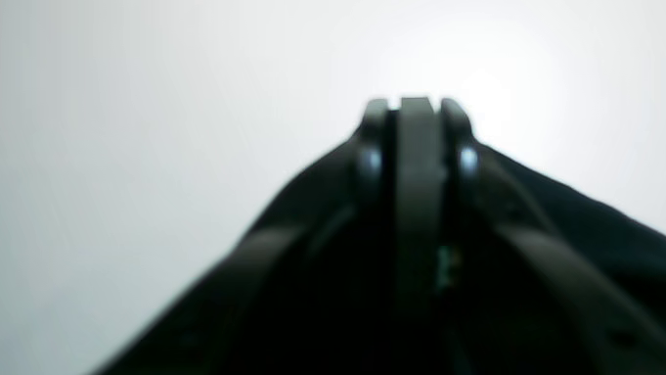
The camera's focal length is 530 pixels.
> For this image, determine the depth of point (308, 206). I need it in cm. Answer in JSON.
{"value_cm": 9}
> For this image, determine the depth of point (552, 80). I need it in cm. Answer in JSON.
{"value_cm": 19}
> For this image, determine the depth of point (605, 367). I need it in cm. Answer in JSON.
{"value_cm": 6}
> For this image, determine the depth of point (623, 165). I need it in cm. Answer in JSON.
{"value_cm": 18}
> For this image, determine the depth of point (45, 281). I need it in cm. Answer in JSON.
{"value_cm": 19}
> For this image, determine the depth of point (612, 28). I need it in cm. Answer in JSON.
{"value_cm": 19}
